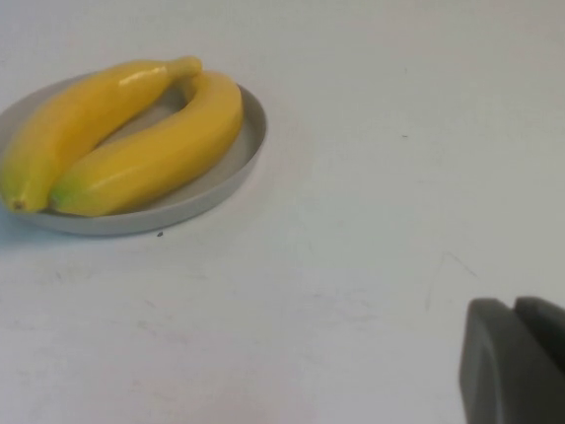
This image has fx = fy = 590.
Looking through the camera, pixel column 243, row 160 is about 401 mm away.
A string stretched from pixel column 279, row 68 to pixel column 297, row 228 would measure 210 mm.
Along the camera's viewing axis, pixel column 279, row 68 is 510 mm out.
Measured in 3D, the distance from pixel column 405, row 23 to pixel column 515, row 155 is 231 mm.
distance from pixel column 127, row 1 to pixel column 26, row 382 is roughly 468 mm
Pixel column 127, row 1 sits 626 mm from the camera.
Pixel column 26, row 382 has a depth from the camera of 266 mm.
